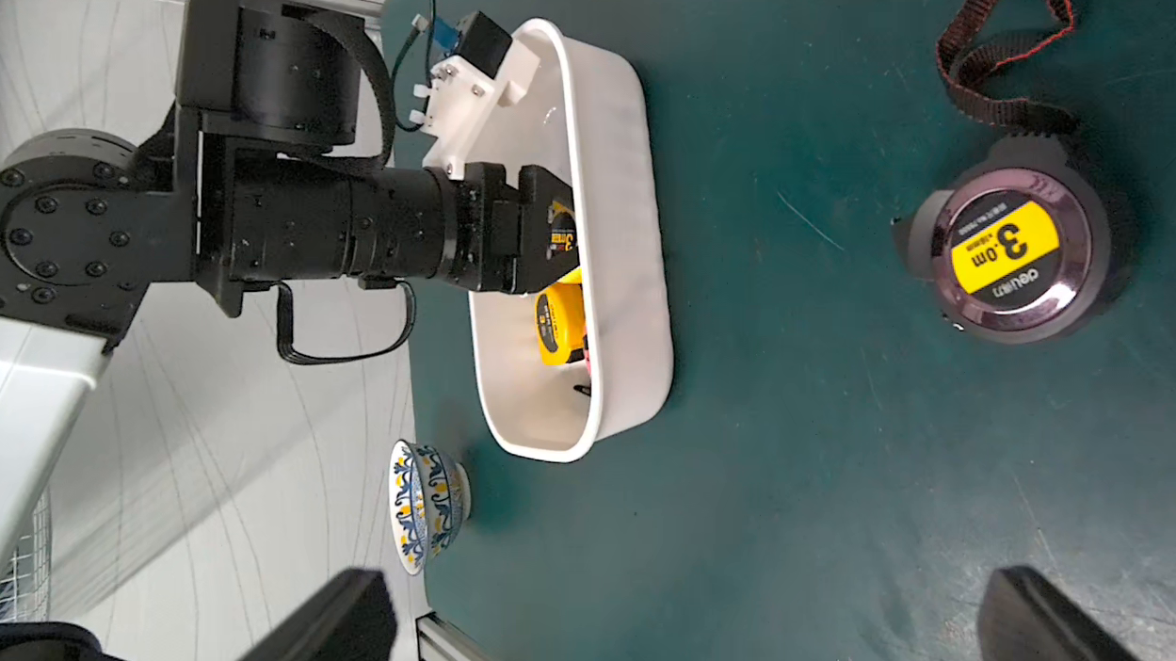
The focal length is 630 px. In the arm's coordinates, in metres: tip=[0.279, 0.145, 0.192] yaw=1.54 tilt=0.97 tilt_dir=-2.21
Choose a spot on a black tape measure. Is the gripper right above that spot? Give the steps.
Black tape measure: at (1012, 244)
Where the gripper would land: (1101, 427)
Gap right in the image ~ -0.013 m
Gap up in the image ~ 0.057 m
Image right, in the arm's axes = (cos(yaw), sin(yaw)) = (cos(1.54), sin(1.54)) = (0.031, 1.000)
Image up, in the arm's axes = (-sin(yaw), cos(yaw)) = (-1.000, 0.031)
Move = gap right * image right + gap up * image up = -0.013 * (0.031, 1.000) + 0.057 * (-1.000, 0.031) = (-0.057, -0.011) m
Goal = tip + move = (0.279, 0.145) + (-0.057, -0.011) = (0.222, 0.134) m
Length of the move = sqrt((-0.057)**2 + (-0.011)**2) = 0.058 m
Lined up (within 0.02 m)? 0.058 >= 0.02, so no
